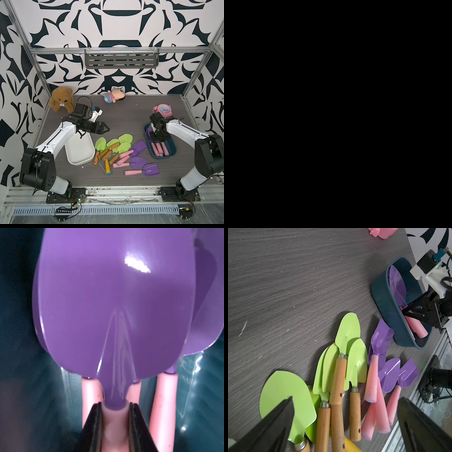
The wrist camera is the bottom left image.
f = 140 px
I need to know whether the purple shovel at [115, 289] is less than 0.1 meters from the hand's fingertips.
yes
